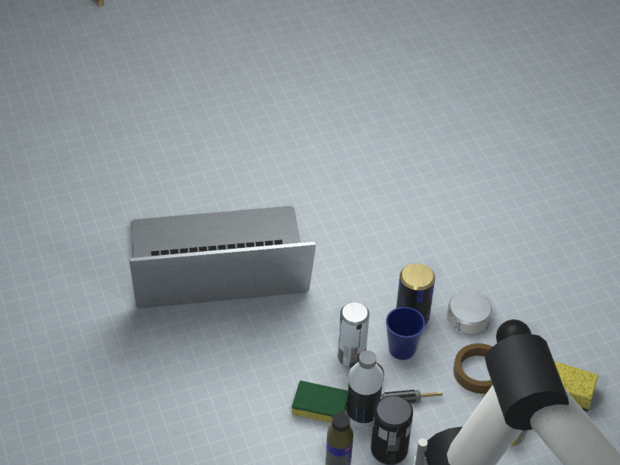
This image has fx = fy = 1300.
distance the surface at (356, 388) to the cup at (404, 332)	0.24 m
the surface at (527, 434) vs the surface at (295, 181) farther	the surface at (295, 181)
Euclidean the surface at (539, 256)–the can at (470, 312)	0.24 m
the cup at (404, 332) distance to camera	2.46 m
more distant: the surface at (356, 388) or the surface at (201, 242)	the surface at (201, 242)
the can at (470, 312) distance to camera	2.48 m
